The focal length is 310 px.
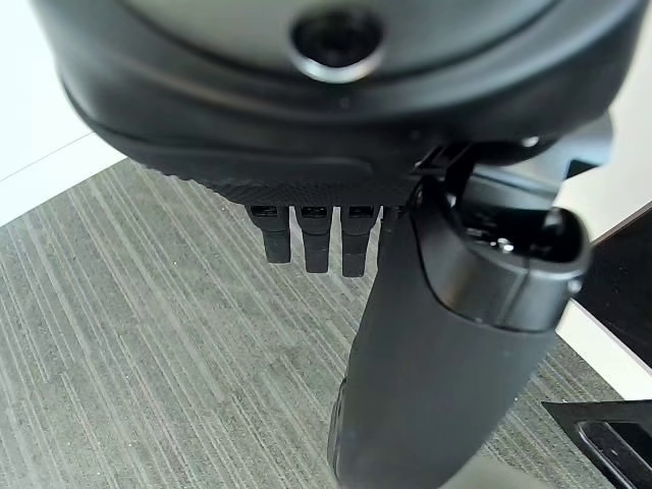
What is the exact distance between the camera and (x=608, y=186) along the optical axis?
0.38 metres

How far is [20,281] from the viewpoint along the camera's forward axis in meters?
0.66

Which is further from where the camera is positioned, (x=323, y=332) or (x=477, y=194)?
(x=323, y=332)

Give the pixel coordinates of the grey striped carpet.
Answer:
(153, 336)

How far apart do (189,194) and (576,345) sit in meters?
0.87

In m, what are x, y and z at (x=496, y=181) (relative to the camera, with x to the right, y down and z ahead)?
(0.030, -0.014, 0.060)

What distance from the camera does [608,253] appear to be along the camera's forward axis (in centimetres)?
41.7

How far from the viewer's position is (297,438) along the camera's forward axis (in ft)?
1.84

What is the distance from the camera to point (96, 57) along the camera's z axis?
46 mm

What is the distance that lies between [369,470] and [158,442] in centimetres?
63.1

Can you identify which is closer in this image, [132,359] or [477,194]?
[477,194]

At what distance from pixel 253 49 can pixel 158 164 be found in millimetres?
32

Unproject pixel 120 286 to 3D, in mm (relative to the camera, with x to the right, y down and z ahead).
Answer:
(-458, 63, 654)

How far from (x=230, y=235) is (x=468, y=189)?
0.70 m

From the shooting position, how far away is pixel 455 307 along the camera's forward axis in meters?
0.06

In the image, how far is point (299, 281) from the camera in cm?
66.2

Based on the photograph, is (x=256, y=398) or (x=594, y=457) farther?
(x=256, y=398)

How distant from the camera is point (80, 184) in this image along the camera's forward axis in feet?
2.49
